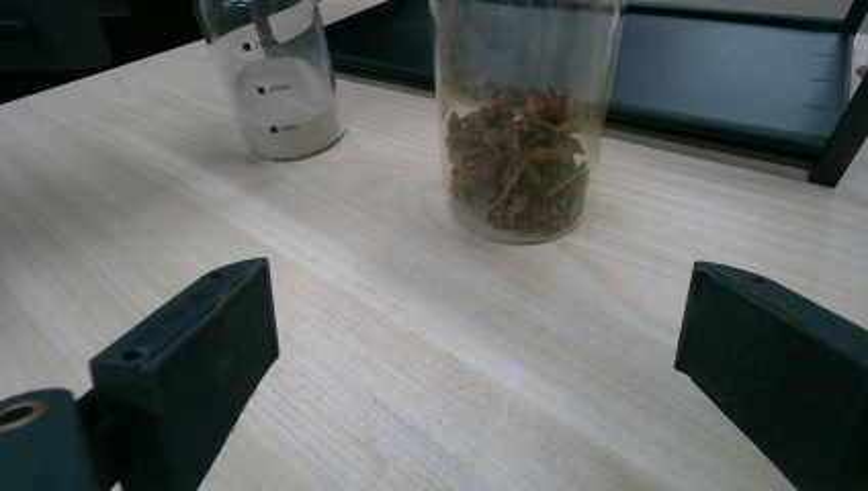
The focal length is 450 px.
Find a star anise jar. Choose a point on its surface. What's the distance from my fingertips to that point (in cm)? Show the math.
Where the fingertips would meet: pixel (468, 280), depth ~ 11.2 cm
Star anise jar: pixel (525, 50), depth ~ 14.2 cm
Forward = object depth - fingertip depth = 14.2 - 11.2 = 3.0 cm
Right of the fingertips ~ 2.1 cm
Down from the fingertips ~ -7.1 cm
Total distance = sqrt(forward**2 + right**2 + down**2) = sqrt(3.0**2 + 2.1**2 + (-7.1)**2) = 8.0 cm
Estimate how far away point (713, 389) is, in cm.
8.3
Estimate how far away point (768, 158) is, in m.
0.21
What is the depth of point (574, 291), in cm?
16.4
